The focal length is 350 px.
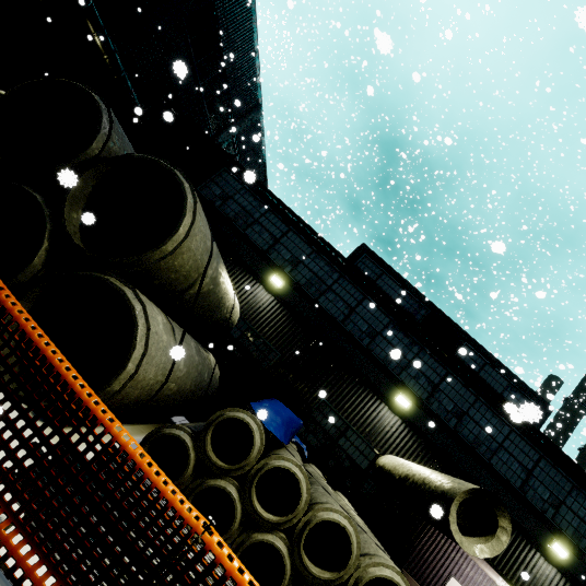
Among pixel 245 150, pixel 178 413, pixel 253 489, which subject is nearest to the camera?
pixel 253 489

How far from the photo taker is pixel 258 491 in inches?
241

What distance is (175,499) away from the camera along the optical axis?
103 inches

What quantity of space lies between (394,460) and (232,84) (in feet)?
70.1

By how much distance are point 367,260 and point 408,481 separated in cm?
1060

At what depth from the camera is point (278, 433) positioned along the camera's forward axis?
625cm

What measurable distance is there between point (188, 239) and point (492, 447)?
11.6 m

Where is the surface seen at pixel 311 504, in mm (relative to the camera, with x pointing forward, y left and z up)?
(5782, -306, -3612)

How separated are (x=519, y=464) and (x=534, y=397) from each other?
15.4 feet

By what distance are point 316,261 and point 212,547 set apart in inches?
444

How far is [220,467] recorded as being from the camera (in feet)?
18.0

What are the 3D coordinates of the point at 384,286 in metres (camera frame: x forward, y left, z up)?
(16.20, -4.24, 0.24)

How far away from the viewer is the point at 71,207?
550cm

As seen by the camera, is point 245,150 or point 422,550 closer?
point 422,550

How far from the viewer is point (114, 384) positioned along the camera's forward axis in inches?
178

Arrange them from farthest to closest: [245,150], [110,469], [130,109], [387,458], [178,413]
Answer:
[245,150]
[130,109]
[387,458]
[178,413]
[110,469]

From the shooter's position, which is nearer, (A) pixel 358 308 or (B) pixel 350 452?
(B) pixel 350 452

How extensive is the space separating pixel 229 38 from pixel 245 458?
2062cm

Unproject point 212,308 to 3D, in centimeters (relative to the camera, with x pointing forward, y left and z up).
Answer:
(801, 183, -38)

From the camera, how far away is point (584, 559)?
10.0 m

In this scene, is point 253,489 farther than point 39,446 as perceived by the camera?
Yes

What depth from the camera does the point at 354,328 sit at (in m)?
12.4

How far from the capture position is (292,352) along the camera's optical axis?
1192 cm
